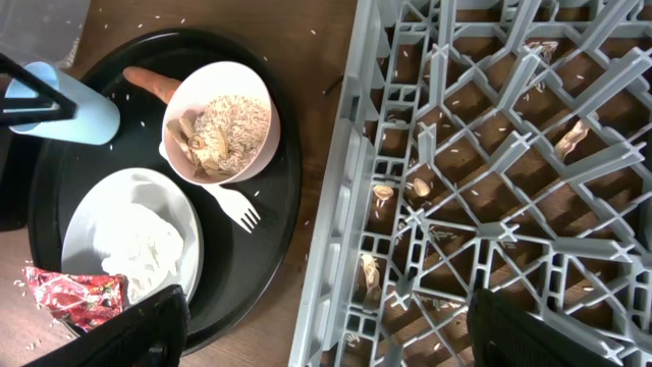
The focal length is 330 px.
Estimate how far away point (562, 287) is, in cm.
23.8
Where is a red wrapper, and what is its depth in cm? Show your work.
Position in the image: (71, 291)
Edge pixels: (72, 323), (76, 275)
Size in the image = sqrt((76 - 72)^2 + (323 - 275)^2) = 48 px
True size: about 5.4 cm
Distance = focal length * true size / size in the image = 330 * 5.4 / 48 = 37.1 cm
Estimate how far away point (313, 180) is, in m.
0.325
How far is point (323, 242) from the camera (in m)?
0.210
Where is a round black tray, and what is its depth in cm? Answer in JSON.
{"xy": [275, 255], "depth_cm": 31.8}
